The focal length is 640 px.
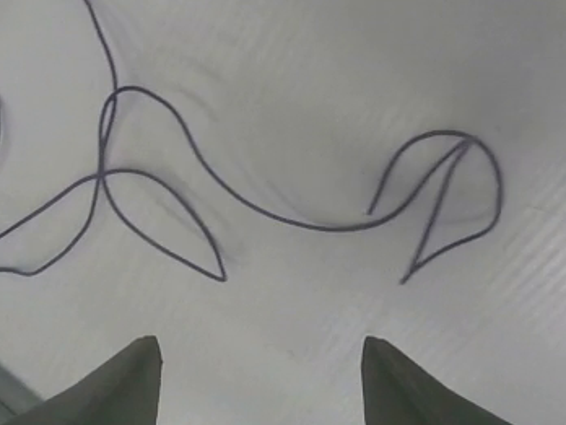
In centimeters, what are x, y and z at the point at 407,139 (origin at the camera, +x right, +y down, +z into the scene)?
(4.8, -2.7, 25.0)

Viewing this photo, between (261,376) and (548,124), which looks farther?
(261,376)

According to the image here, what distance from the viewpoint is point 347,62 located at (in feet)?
0.830

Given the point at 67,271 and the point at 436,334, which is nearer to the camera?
the point at 436,334

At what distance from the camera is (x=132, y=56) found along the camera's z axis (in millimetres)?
276

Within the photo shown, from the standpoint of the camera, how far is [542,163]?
0.238 m

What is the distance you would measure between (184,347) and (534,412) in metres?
0.151

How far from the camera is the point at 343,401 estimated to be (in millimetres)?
267

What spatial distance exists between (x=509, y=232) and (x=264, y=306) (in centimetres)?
10.4

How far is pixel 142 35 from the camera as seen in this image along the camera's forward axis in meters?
0.274

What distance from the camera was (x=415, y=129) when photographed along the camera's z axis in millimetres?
249

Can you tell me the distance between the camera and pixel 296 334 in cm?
27.0

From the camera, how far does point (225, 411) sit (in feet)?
0.927

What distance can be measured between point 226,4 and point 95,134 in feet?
0.264

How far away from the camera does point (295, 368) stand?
0.271 meters

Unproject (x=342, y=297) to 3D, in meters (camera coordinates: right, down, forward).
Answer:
(0.025, 0.035, 0.263)

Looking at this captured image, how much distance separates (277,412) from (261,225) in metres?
0.084

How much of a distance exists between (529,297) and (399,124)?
83mm

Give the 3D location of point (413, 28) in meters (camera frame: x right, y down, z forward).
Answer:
(0.048, -0.067, 0.245)

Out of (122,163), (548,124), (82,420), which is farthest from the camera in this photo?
(122,163)

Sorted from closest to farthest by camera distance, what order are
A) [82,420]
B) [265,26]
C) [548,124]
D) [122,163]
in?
[82,420] → [548,124] → [265,26] → [122,163]

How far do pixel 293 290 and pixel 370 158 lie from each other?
63mm

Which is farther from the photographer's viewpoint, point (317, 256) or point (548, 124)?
point (317, 256)
